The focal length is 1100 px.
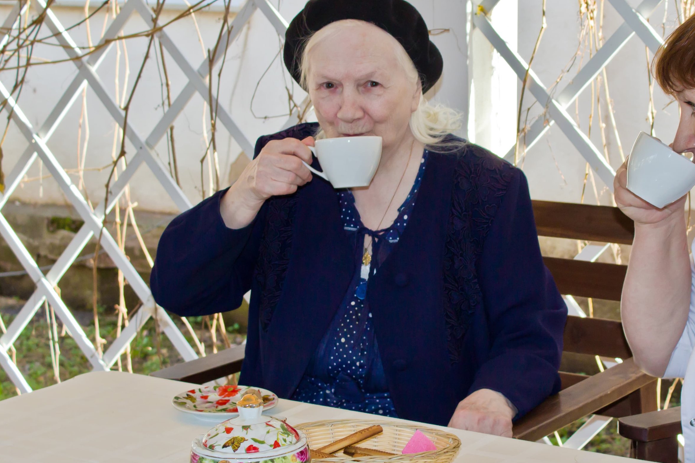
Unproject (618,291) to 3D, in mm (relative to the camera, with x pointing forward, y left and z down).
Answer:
(2021, -502, 113)

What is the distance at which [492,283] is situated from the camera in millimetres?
1768

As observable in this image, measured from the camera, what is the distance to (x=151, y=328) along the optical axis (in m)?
4.72

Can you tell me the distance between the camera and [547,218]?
6.88 ft

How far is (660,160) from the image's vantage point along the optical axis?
4.38 ft

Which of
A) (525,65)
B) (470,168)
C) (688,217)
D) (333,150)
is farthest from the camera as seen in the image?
(688,217)

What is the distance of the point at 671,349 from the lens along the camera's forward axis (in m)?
1.58

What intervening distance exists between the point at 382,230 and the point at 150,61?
8.47 feet

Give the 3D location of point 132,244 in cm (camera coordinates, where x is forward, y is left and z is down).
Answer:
(479, 91, 5)

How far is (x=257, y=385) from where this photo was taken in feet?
6.21

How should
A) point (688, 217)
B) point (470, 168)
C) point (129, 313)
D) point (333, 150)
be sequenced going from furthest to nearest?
point (129, 313), point (688, 217), point (470, 168), point (333, 150)

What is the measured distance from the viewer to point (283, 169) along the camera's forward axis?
1.63 m

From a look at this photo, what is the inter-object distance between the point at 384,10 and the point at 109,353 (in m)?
1.37

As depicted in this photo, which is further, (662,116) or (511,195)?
(662,116)

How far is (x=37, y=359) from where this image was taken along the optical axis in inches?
174

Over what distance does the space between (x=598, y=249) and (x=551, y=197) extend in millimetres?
1340

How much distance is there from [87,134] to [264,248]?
162 centimetres

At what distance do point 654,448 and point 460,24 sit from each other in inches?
38.7

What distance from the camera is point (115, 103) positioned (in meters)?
2.84

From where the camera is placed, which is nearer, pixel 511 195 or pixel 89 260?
pixel 511 195

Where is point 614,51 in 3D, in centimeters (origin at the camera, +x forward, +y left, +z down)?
(212, -52, -35)

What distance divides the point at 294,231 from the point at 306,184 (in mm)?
82

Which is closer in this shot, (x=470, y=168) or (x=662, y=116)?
(x=470, y=168)
